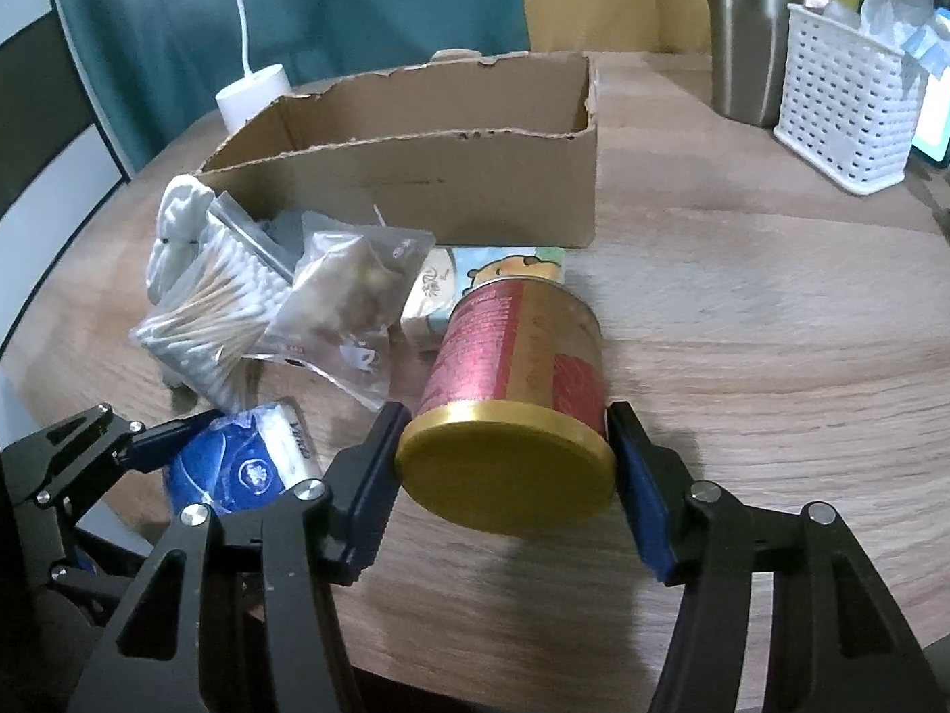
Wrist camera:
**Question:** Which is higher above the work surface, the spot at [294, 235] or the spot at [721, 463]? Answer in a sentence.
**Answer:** Of the spot at [294, 235] and the spot at [721, 463], the spot at [294, 235] is higher.

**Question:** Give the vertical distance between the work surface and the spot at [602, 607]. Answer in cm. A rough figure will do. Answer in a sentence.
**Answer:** Relative to the work surface, the height of the spot at [602, 607] is 0 centimetres.

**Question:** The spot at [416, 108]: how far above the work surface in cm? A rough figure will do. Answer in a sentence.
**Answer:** Relative to the work surface, the height of the spot at [416, 108] is 4 centimetres.

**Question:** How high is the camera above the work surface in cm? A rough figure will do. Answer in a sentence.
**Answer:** The camera is 15 centimetres above the work surface.

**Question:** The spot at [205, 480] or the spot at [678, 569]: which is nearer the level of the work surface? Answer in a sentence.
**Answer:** The one that's lower is the spot at [205, 480].

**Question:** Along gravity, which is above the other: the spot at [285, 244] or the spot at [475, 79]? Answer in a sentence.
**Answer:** The one that's higher is the spot at [475, 79].

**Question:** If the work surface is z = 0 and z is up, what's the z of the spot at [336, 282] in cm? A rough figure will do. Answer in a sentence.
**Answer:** Measured up from the work surface, the spot at [336, 282] is at 4 centimetres.

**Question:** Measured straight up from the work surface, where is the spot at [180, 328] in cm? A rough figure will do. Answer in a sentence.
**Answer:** Relative to the work surface, the height of the spot at [180, 328] is 5 centimetres.

